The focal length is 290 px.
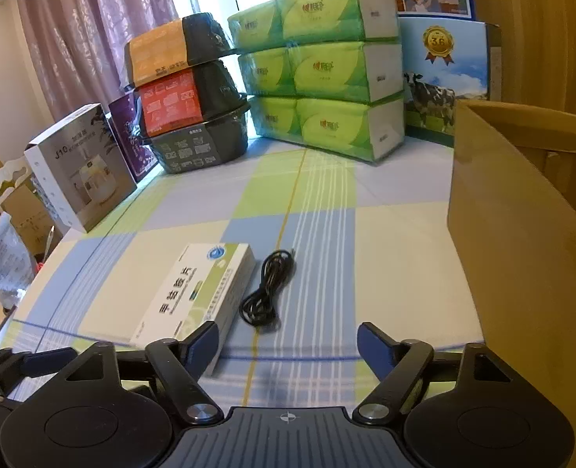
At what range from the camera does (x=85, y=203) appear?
1.336 feet

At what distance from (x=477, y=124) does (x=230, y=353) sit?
24.6cm

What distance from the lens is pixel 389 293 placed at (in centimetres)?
22.5

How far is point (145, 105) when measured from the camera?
1.346 feet

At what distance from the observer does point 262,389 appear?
185 millimetres

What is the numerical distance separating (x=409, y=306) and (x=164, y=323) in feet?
0.64

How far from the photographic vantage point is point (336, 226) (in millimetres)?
302

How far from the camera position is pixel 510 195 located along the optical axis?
0.414ft

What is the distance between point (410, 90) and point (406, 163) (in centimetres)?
12.6

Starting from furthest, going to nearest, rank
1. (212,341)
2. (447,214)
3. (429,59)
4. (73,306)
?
(429,59) > (73,306) > (447,214) > (212,341)

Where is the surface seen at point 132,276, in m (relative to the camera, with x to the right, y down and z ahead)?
(-0.182, 0.047, 0.309)

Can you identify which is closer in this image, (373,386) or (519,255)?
(519,255)

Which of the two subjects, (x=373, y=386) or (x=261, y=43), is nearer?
(x=373, y=386)

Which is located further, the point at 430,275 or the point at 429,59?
the point at 429,59

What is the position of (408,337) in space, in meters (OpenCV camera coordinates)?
(0.088, 0.074, 0.192)

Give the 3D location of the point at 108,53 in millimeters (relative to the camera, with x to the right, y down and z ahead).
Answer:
(-895, -941, 1076)

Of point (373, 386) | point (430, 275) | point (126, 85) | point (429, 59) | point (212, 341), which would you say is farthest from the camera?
point (126, 85)

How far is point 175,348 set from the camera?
3.65 inches

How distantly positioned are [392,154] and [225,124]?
0.26 m

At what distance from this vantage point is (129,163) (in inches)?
19.26

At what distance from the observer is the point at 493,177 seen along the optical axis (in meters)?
0.15

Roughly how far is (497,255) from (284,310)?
0.17m

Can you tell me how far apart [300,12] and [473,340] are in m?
0.41
